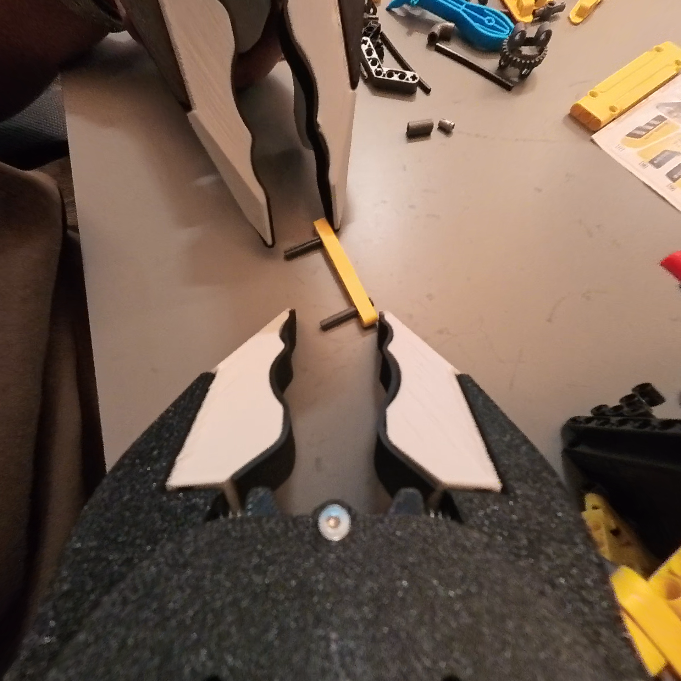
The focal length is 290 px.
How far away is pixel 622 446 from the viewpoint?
11.4cm

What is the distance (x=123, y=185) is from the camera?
0.186 m

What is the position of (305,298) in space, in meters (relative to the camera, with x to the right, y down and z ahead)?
(-0.020, -0.024, 0.164)

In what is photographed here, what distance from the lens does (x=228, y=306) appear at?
16.3 centimetres

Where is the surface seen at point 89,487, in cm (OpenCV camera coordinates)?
(-12.3, 7.3, 14.1)

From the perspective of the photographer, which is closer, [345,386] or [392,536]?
[392,536]

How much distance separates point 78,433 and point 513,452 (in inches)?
7.43

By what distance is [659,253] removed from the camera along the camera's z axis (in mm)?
165

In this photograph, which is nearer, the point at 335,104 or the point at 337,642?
the point at 337,642

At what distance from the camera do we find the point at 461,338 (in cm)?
15.6

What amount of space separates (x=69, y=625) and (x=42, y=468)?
5.01 inches

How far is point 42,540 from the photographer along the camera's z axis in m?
0.122

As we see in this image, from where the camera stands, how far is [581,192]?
17.7cm

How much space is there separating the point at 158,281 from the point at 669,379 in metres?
0.283

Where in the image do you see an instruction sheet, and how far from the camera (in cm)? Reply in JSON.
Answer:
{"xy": [648, 140], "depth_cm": 18.5}

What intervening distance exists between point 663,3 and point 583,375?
306 millimetres

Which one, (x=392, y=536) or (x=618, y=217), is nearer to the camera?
(x=392, y=536)

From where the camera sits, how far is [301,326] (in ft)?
0.524
